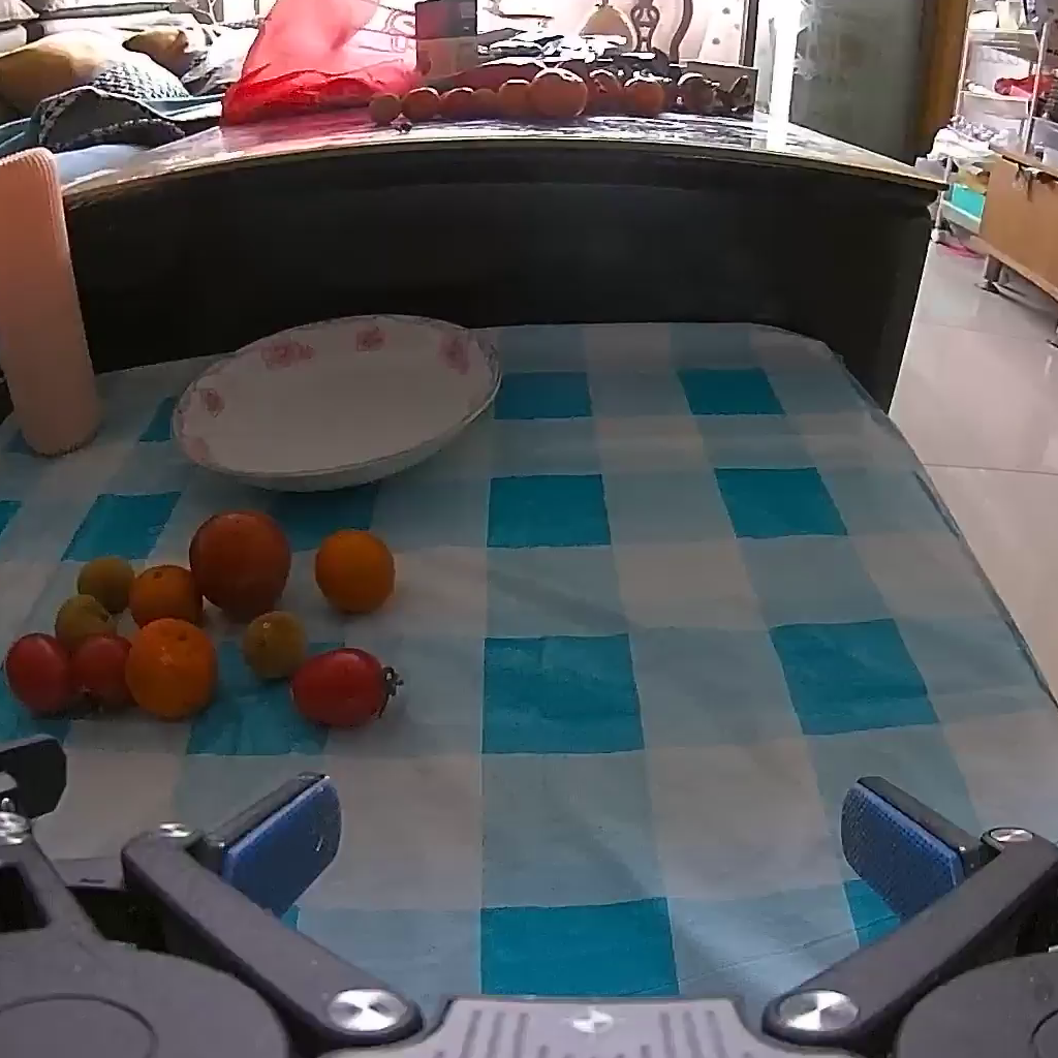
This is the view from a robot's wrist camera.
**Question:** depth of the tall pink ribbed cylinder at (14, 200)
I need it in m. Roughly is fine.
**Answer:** Around 0.27 m.

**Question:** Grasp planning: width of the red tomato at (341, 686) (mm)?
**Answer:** Close to 31 mm.

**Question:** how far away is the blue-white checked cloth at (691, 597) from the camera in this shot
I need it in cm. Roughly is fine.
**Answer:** That's 30 cm.

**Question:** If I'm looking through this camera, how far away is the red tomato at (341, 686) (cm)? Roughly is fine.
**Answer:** Maybe 24 cm.

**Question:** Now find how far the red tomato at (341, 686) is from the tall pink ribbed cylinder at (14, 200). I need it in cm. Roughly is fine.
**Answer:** Roughly 32 cm.

